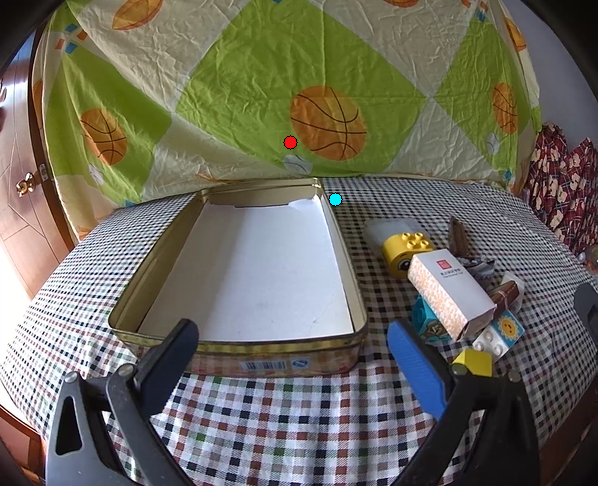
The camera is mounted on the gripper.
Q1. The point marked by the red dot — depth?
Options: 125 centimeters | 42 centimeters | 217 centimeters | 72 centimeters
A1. 42 centimeters

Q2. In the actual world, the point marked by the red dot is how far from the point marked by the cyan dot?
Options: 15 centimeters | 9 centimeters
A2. 15 centimeters

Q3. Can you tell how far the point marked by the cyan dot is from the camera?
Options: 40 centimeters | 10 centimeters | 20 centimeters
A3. 40 centimeters

